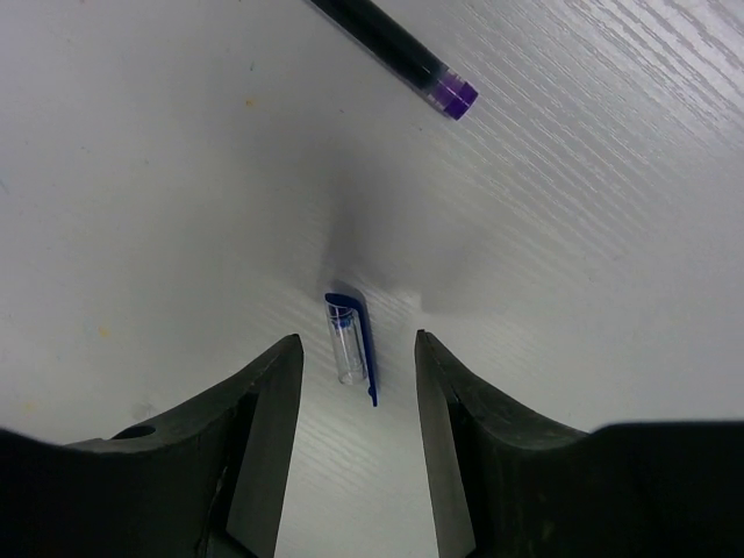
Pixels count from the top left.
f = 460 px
[INFO] the blue pen depth from viewpoint: 16 cm
